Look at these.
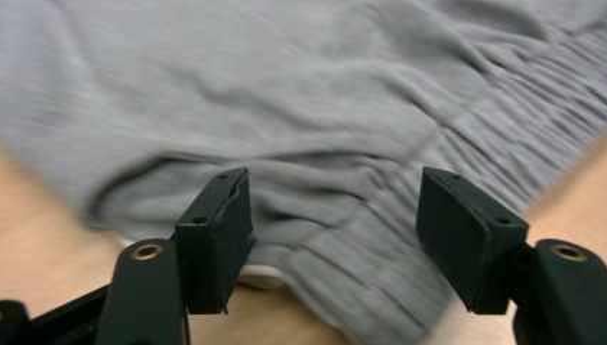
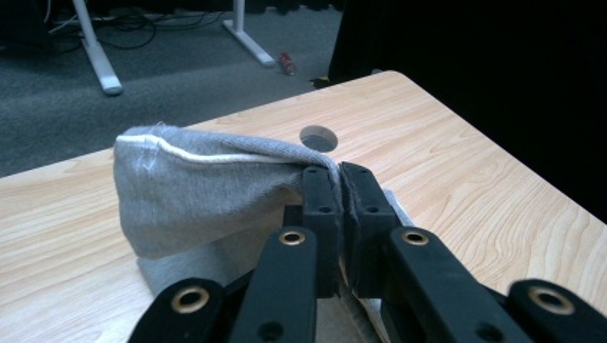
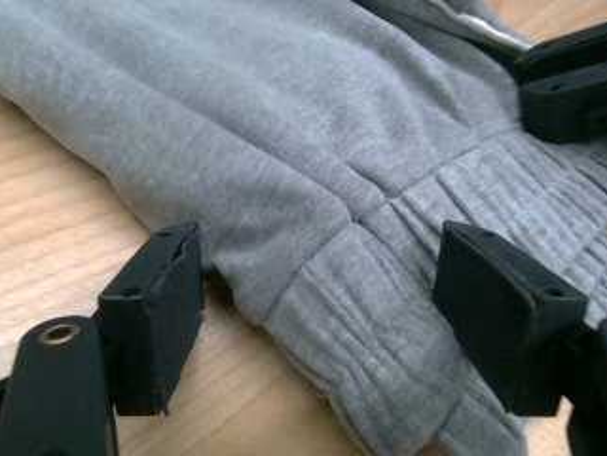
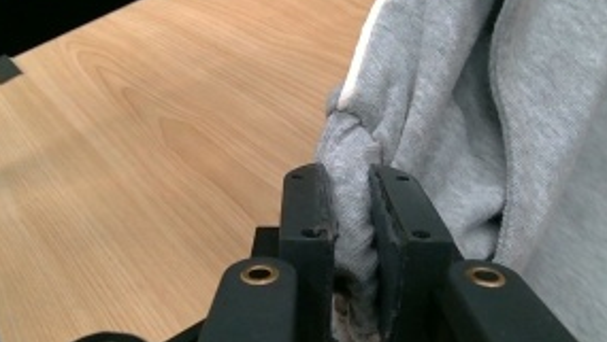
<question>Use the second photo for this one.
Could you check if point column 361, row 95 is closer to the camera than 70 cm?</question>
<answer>yep</answer>
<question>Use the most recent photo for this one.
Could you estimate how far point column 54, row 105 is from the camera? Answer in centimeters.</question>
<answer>about 35.1 cm</answer>
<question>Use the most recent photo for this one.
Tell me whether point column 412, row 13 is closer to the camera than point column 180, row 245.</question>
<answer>yep</answer>
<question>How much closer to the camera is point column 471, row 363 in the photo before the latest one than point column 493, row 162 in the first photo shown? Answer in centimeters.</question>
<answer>2.8 cm</answer>
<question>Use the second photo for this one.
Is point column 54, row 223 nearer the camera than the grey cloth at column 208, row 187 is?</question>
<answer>nope</answer>
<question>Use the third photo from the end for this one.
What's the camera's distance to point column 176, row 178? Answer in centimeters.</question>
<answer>about 12.9 cm</answer>
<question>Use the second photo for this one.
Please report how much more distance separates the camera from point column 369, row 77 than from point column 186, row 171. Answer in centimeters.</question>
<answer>about 39.0 cm</answer>
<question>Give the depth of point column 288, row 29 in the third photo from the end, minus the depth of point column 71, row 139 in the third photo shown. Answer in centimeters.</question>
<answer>187.7 cm</answer>
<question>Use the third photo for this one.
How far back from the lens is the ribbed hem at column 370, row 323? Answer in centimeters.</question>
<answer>about 8.7 cm</answer>
